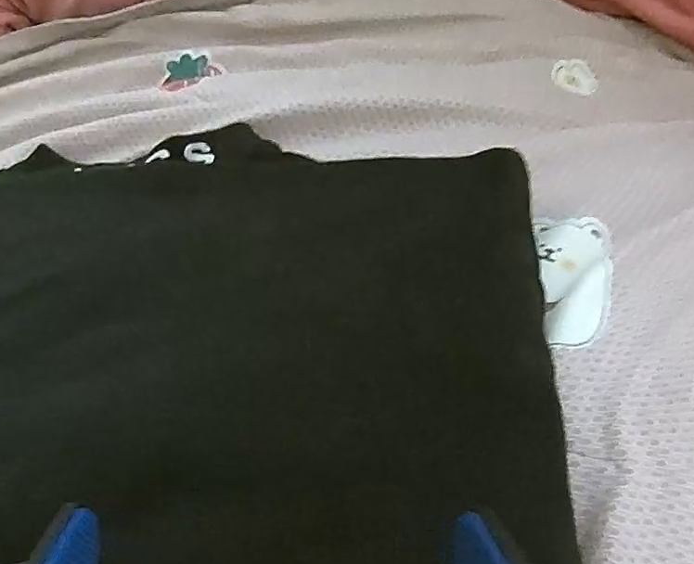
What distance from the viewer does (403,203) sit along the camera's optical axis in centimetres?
25.4

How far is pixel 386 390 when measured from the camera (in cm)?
18.2

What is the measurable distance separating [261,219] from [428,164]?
0.084 metres

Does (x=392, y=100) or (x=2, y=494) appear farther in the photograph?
(x=392, y=100)

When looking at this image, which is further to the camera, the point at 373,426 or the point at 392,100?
the point at 392,100

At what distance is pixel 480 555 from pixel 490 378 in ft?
0.297

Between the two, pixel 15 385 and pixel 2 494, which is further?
pixel 15 385

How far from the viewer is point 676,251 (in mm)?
245

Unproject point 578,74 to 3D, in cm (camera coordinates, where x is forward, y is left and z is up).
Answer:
(37.8, -17.2, 15.6)

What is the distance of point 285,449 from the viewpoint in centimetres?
16.5

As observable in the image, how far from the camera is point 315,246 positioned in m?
0.237

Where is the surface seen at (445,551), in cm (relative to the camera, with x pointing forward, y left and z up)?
(14.0, -2.8, -7.1)

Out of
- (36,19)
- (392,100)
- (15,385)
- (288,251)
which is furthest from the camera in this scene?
(36,19)

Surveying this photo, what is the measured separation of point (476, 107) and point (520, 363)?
0.205 metres

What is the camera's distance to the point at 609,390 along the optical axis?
19.3 centimetres

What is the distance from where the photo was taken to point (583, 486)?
16.4 centimetres

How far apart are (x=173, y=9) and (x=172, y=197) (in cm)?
29.7

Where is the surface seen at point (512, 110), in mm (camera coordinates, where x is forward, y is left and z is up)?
(341, -106, 110)

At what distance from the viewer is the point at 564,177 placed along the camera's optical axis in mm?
291

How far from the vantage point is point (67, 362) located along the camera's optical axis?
189 mm

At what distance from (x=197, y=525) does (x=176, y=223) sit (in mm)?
155

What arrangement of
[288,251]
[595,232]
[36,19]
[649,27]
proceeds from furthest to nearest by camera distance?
1. [36,19]
2. [649,27]
3. [595,232]
4. [288,251]

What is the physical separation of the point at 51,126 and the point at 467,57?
307 millimetres
